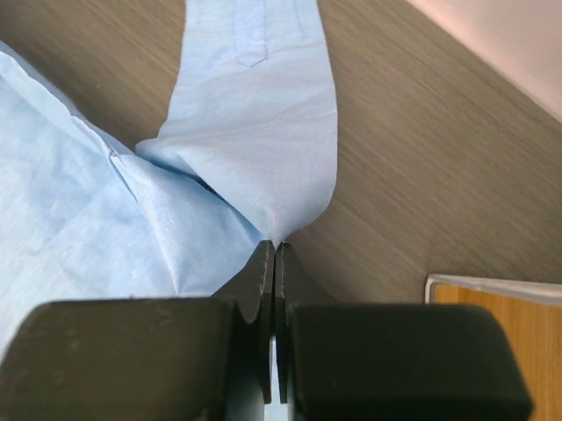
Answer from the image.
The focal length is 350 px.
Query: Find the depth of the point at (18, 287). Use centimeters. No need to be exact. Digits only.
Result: 29
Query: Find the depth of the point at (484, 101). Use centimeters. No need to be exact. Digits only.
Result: 33
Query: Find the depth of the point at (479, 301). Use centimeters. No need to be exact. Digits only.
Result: 29
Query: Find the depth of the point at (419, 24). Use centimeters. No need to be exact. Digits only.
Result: 33
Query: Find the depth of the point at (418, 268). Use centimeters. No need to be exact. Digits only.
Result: 31
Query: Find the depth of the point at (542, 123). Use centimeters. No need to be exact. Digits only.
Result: 32
